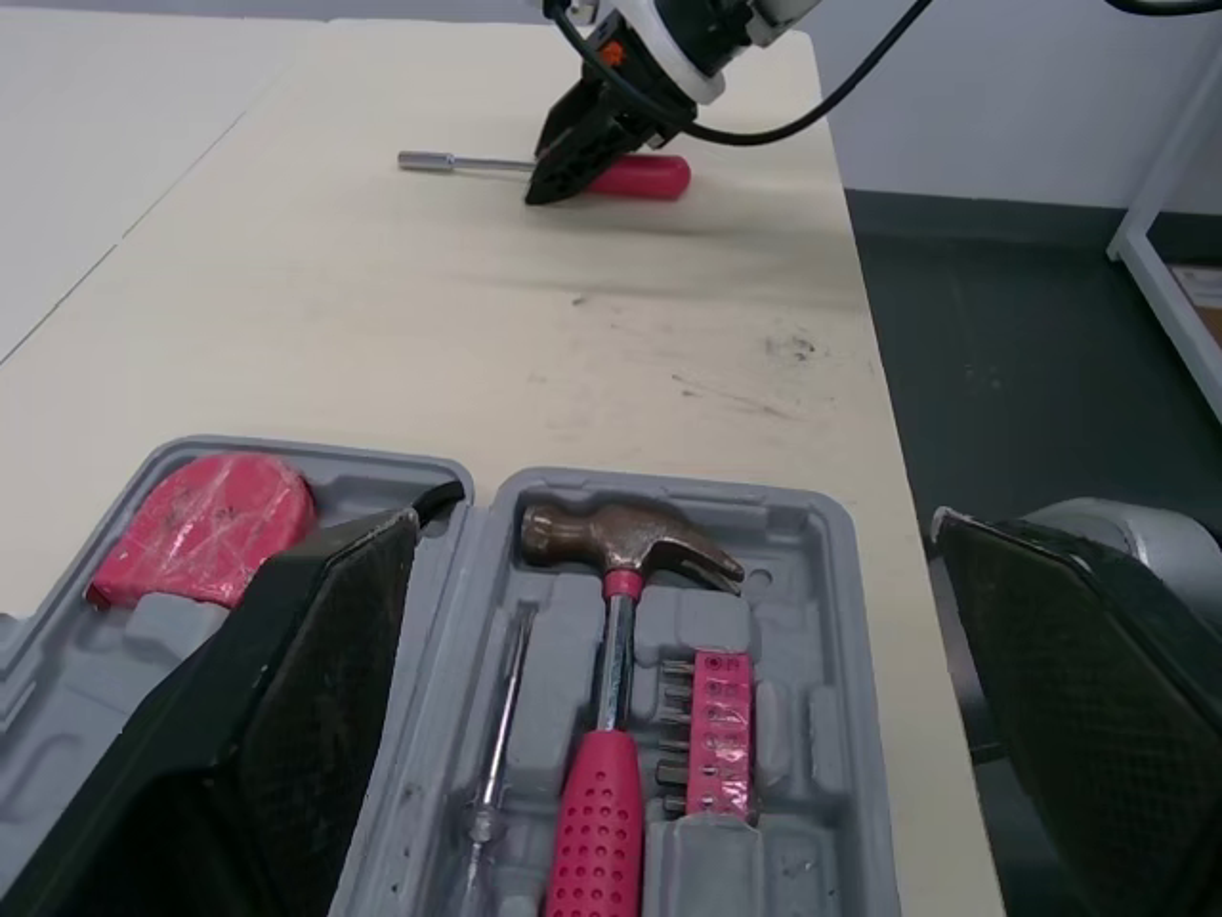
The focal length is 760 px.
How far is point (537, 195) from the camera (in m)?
0.419
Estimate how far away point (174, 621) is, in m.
0.222
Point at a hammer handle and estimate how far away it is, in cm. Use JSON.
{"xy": [600, 830], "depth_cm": 18.5}
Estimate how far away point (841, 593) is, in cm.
22.8
